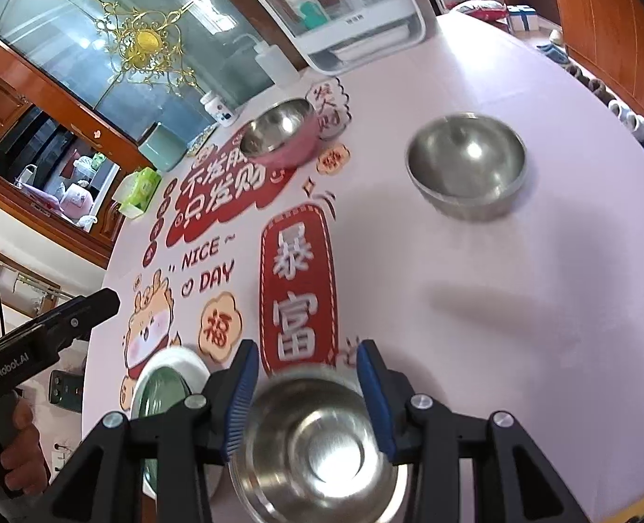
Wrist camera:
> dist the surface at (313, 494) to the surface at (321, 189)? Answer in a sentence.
As the crow flies, the surface at (313, 494) to the surface at (321, 189) is 0.34 metres.
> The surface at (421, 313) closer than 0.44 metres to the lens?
yep
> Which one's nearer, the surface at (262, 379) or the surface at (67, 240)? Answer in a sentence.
Comparing the surface at (262, 379) and the surface at (67, 240), the smaller distance from the camera belongs to the surface at (262, 379).
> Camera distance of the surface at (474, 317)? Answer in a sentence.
The surface at (474, 317) sits 0.21 metres from the camera.
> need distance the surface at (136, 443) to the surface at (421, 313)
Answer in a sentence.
From the surface at (136, 443) to the surface at (421, 313) it is 0.22 metres.
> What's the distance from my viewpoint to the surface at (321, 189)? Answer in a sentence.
The range from the camera to the surface at (321, 189) is 0.36 metres.
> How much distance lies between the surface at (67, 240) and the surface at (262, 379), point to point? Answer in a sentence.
The estimated distance from the surface at (262, 379) to the surface at (67, 240) is 1.50 metres.
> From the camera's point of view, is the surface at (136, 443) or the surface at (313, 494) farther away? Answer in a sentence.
Comparing how far the surface at (313, 494) and the surface at (136, 443) are from the camera, the farther is the surface at (313, 494).
